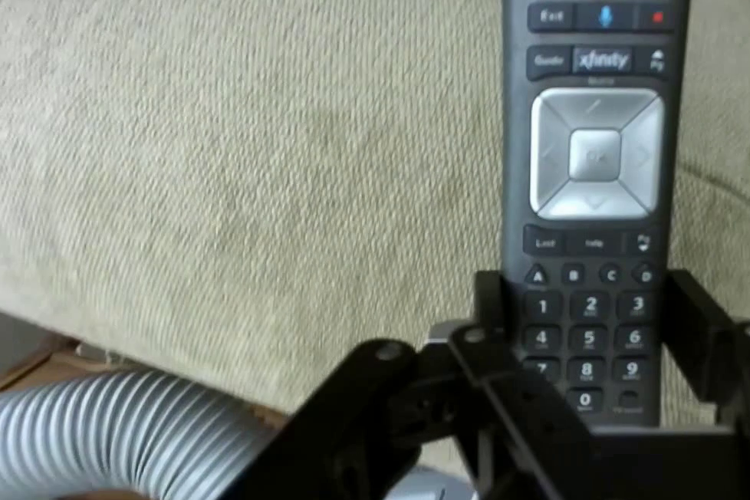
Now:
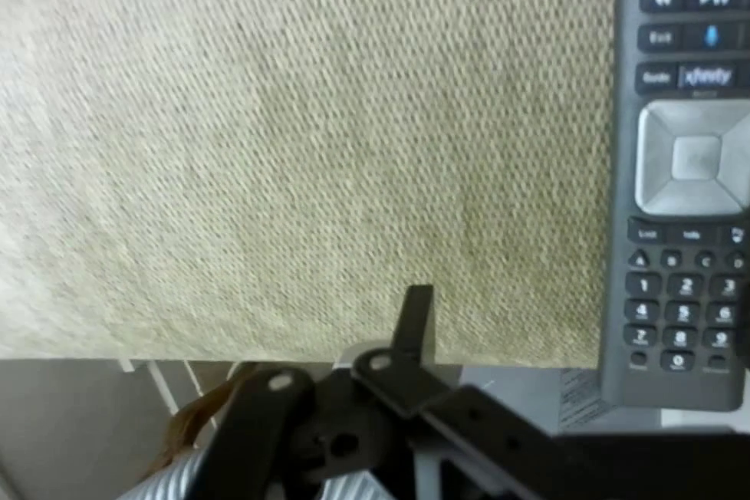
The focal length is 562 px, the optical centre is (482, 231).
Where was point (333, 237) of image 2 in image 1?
[244, 331]
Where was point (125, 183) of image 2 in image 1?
[93, 233]
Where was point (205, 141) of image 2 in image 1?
[168, 234]
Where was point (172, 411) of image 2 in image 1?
hidden
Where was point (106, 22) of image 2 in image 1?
[118, 116]
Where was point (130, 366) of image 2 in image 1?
hidden
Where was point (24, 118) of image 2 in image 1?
[25, 156]
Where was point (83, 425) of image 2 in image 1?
out of view
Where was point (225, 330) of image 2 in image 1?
[137, 350]
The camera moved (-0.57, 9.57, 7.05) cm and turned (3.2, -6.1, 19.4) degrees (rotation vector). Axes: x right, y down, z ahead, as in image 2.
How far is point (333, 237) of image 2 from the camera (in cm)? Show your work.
In image 1: (244, 331)
Lens distortion: small
Without the rotation = (244, 331) rotated by (-3.2, 6.1, -19.4) degrees = (358, 422)
Disparity in y = 422 - 237 = 185 px
Pixels from centre = 422 - 231 = 191 px
Depth = (focal length * move down - pixels from centre * move ahead) / disparity = (562 * 9.57 - 191 * 7.05) / 185 = (5378.34 - 1346.55) / 185 = 4031.79 / 185 = 21.8 cm
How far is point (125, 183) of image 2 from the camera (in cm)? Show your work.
In image 1: (93, 233)
Lens distortion: small
Without the rotation = (93, 233) rotated by (-3.2, 6.1, -19.4) degrees = (198, 375)
Disparity in y = 375 - 183 = 192 px
Pixels from centre = 375 - 231 = 144 px
Depth = (focal length * move down - pixels from centre * move ahead) / disparity = (562 * 9.57 - 144 * 7.05) / 192 = (5378.34 - 1015.2) / 192 = 4363.14 / 192 = 22.7 cm
